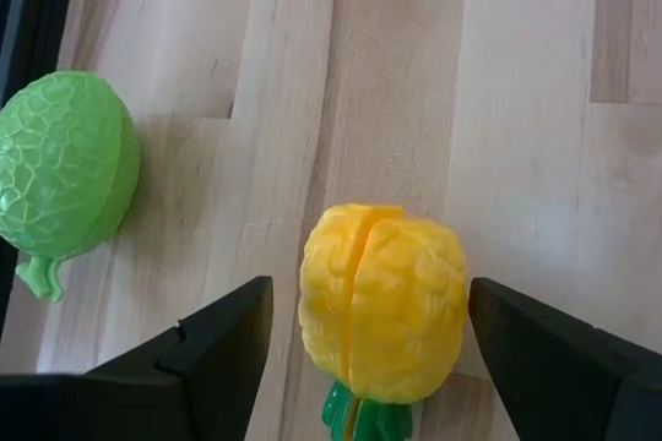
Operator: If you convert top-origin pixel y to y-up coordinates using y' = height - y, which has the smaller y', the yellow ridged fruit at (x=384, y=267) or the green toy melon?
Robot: the yellow ridged fruit
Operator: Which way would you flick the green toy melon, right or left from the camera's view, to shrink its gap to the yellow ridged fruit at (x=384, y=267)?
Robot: right
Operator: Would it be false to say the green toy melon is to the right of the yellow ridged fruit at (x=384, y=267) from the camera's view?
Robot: yes
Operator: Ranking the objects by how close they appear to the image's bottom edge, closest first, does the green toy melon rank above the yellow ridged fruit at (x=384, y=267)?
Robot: no
